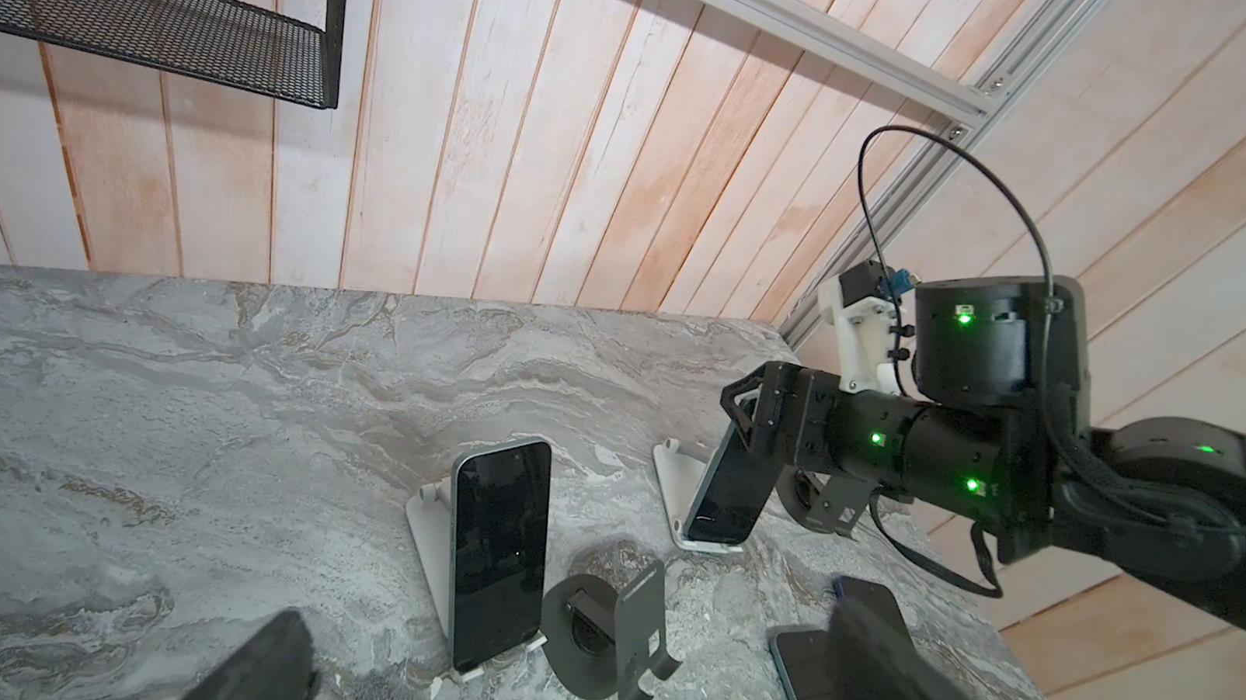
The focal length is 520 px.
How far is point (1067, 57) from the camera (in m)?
0.600
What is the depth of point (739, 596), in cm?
48.9
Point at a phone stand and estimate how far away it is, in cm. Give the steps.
Position in the image: (600, 627)
Opposite edges: (546, 655), (665, 635)
Apparent size = sqrt((665 - 546)^2 + (655 - 635)^2) = 121 px
Real size: about 9.0 cm
Depth = focal length * real size / apparent size = 520 * 9.0 / 121 = 38.7 cm
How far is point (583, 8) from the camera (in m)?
0.460
